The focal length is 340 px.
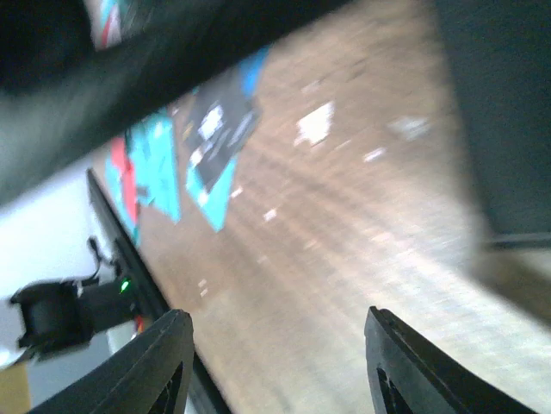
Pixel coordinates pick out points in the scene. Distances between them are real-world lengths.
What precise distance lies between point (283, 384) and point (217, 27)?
210 millimetres

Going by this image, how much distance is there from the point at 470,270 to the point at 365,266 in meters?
0.04

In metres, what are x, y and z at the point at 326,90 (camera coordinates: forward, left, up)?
(0.130, -0.021, 0.045)

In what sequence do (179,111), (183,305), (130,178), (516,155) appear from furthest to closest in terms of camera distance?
1. (130,178)
2. (183,305)
3. (179,111)
4. (516,155)

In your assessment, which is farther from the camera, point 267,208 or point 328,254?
point 267,208

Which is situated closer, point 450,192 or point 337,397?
point 450,192

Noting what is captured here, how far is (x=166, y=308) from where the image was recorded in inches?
14.92

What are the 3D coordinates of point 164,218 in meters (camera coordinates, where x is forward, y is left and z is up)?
(0.320, 0.104, -0.011)

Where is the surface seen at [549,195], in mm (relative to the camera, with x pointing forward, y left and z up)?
(79, -66, 3)

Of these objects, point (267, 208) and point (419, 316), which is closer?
point (419, 316)

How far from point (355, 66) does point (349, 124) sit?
20mm

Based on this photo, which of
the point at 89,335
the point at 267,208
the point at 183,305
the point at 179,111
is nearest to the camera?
the point at 267,208

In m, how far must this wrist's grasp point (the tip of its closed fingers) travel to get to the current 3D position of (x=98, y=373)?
0.05

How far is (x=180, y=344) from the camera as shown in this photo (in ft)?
0.29

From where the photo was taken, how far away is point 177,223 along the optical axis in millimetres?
294

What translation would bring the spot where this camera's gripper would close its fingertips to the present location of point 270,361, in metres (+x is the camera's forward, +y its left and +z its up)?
(0.117, 0.004, -0.064)

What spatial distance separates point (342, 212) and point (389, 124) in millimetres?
41

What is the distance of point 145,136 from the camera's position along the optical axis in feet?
1.03

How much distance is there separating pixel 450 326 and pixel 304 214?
0.07 meters

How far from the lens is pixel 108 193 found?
503mm

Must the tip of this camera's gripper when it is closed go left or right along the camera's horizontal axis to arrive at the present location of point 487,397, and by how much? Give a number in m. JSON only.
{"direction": "right", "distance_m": 0.032}

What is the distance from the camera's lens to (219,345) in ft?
0.91

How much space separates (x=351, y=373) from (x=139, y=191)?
29.5 centimetres

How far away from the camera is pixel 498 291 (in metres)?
0.10

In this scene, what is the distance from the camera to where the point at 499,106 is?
0.277ft

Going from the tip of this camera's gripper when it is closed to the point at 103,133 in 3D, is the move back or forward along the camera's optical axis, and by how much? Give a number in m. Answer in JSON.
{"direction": "back", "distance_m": 0.051}

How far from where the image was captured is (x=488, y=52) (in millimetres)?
84
